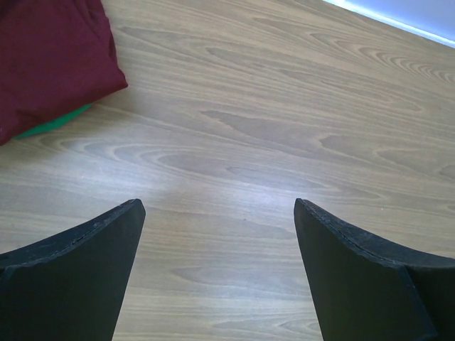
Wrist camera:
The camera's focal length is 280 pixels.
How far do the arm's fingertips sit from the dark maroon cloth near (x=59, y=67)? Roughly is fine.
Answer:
24 centimetres
